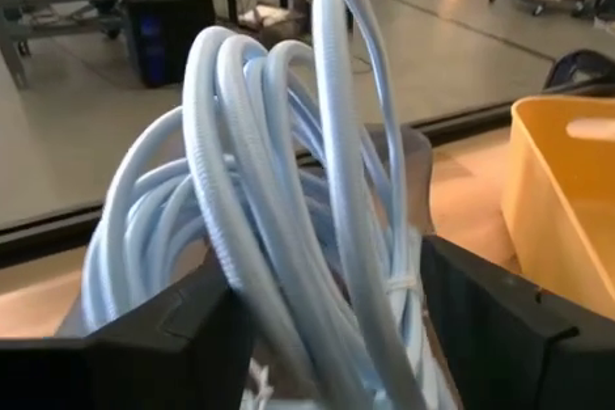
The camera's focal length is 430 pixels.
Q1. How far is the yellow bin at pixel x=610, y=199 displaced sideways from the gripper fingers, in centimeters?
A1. Right by 21.2 cm.

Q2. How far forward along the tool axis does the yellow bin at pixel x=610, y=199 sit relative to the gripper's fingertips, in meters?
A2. 0.187 m.

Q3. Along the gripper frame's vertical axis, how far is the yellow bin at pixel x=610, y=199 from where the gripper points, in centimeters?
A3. Down by 6.4 cm.

